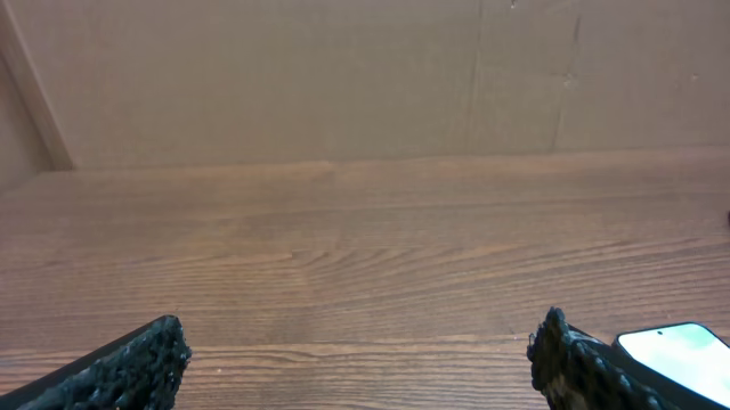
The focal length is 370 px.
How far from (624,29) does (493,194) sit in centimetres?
31.8

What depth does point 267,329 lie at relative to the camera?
12.31 inches

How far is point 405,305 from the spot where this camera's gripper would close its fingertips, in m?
0.245

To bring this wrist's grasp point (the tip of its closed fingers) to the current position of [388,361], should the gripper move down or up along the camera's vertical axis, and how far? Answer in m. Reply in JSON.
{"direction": "down", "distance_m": 0.085}

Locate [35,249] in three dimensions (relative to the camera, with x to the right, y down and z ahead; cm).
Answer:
(-39.0, 5.3, 43.4)

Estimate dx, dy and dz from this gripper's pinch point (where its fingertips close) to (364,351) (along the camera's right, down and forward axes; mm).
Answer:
(0, 81, 195)

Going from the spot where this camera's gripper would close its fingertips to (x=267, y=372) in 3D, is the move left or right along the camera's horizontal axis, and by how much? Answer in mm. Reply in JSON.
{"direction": "left", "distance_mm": 73}

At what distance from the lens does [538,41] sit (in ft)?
1.772

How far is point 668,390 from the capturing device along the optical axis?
0.060 meters

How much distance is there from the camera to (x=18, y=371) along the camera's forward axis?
0.945ft

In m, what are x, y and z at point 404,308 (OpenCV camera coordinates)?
(0.034, 0.091, 0.328)

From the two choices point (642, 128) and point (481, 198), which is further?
point (642, 128)

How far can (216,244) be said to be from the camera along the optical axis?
426mm

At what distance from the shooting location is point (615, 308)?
12.49 inches

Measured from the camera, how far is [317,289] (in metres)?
0.353

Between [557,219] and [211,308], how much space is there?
391 mm

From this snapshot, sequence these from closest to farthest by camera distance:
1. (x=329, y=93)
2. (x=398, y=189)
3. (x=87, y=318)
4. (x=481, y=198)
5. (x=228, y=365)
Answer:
(x=228, y=365) → (x=87, y=318) → (x=481, y=198) → (x=398, y=189) → (x=329, y=93)

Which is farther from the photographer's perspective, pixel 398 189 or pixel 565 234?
pixel 398 189

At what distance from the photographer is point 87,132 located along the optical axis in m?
0.606

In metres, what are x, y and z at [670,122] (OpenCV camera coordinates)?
(0.497, -0.136, 0.599)

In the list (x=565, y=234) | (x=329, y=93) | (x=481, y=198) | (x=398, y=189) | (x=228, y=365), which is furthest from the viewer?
(x=329, y=93)

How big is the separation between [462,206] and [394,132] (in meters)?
0.194

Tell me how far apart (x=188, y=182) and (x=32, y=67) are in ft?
0.950

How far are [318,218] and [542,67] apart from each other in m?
0.407

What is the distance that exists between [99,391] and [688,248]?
0.497 meters

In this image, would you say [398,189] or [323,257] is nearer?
[323,257]

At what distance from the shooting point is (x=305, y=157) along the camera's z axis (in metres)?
0.625
